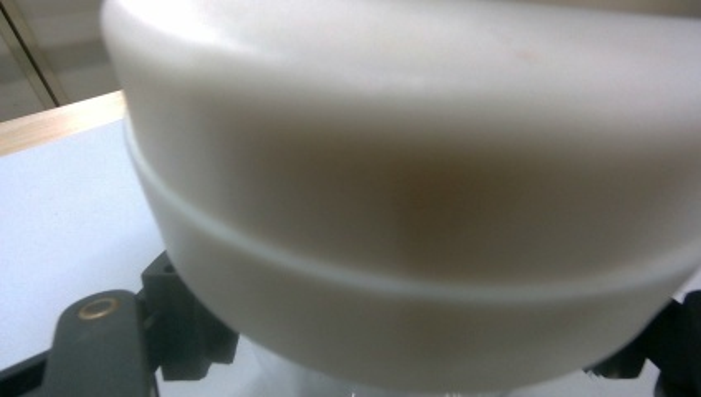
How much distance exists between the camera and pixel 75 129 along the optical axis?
0.274 m

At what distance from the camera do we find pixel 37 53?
1.033 meters

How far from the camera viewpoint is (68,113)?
0.291 meters

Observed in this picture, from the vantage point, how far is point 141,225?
0.554ft

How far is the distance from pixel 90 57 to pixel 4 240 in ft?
4.197

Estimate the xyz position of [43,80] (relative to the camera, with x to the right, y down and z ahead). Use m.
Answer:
(-0.922, -0.357, 1.070)

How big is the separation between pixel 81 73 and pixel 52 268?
1.308 metres

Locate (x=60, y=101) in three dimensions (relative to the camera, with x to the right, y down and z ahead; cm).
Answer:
(-91.9, -30.7, 112.5)

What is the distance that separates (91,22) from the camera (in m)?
1.102

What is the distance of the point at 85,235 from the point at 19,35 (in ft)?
4.071

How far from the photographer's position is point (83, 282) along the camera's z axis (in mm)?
145

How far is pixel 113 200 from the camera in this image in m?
0.181

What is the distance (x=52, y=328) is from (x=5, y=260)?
0.157ft

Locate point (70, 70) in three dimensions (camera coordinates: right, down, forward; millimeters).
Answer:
(-875, -401, 1110)

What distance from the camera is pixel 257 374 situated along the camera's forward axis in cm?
11.1

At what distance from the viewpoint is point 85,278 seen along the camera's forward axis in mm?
146

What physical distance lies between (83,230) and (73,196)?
0.030 m

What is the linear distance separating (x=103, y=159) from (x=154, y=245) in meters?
0.085
